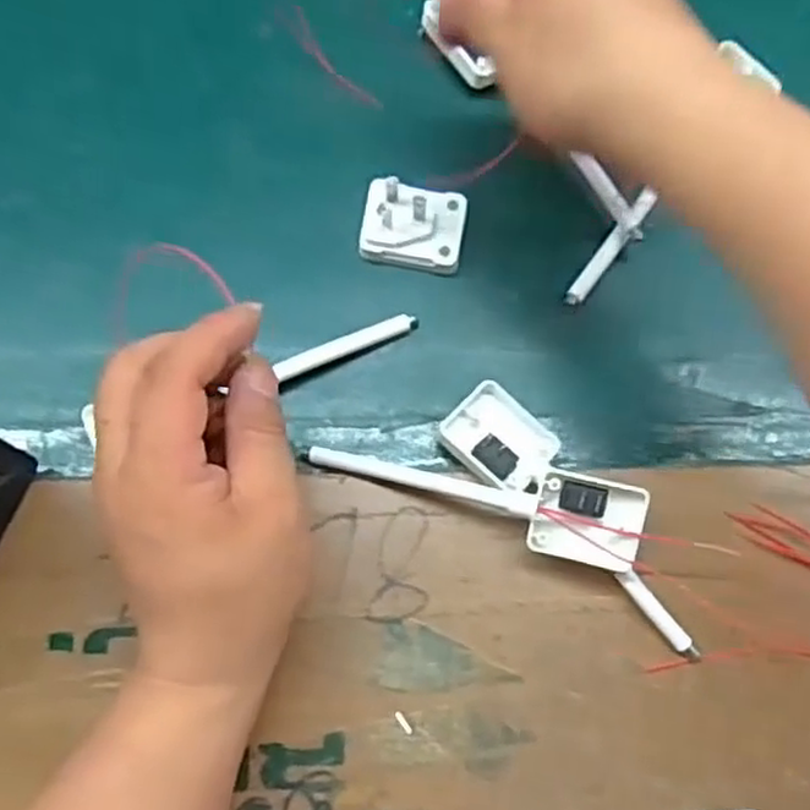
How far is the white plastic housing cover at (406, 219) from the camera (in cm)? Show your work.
Opposite edges: (363, 215), (463, 234)
True size ≈ 4.9 cm
Size in the image = √((463 − 363)² + (234 − 215)²) = 102 px
Focal length ≈ 850 px
Distance = focal length × true size ÷ size in the image = 850 × 4.9 ÷ 102 = 40.8 cm
